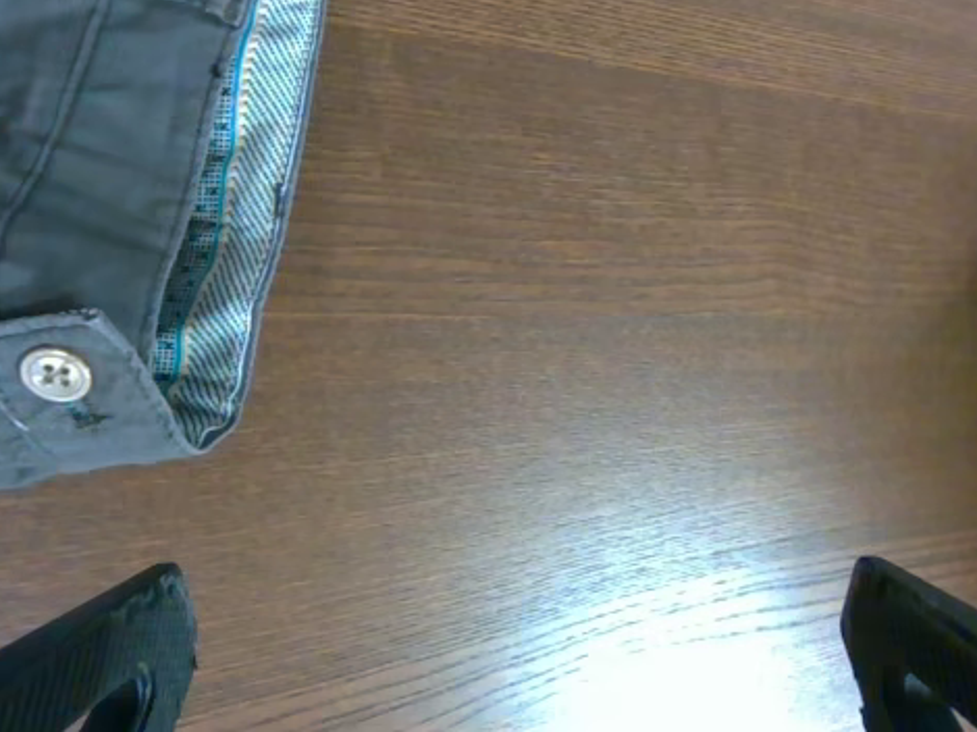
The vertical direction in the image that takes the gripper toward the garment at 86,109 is up.
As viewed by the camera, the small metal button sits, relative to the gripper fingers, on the left.
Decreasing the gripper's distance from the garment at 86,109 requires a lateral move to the left.
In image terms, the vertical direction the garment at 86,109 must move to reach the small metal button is down.
